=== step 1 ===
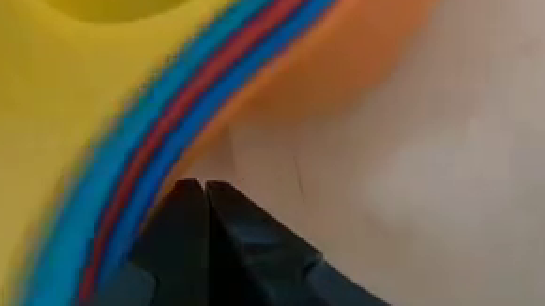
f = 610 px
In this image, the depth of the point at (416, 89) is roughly 5.5 in.
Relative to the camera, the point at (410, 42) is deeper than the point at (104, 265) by 1.6 in.
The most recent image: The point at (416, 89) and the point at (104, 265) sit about 3.1 in from each other.
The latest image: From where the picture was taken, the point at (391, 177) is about 5.5 in away.
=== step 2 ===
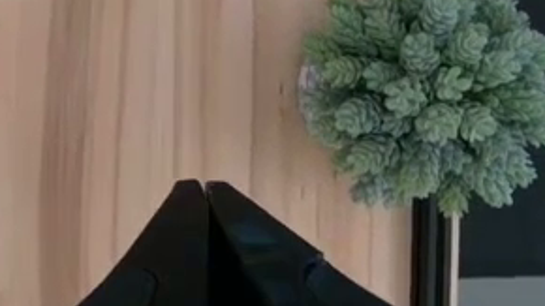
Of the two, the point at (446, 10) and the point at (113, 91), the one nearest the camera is the point at (446, 10).
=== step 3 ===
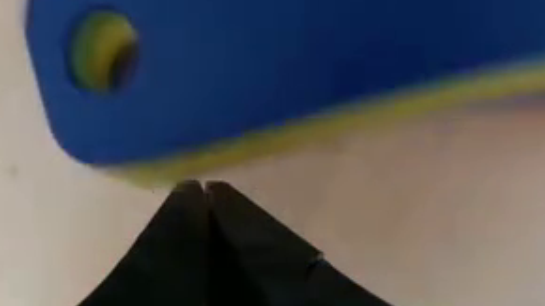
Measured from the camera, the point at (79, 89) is 2.9 in away.
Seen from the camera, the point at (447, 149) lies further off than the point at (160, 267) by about 2.4 in.
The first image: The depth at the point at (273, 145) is 5.9 in.
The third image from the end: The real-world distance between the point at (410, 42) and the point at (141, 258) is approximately 3.5 in.
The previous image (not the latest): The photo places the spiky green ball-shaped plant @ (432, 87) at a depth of 13.6 in.
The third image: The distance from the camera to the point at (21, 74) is 5.2 in.
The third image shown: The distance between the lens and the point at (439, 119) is 5.3 in.
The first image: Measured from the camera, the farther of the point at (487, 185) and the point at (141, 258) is the point at (487, 185).
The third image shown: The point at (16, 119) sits 5.2 in from the camera.
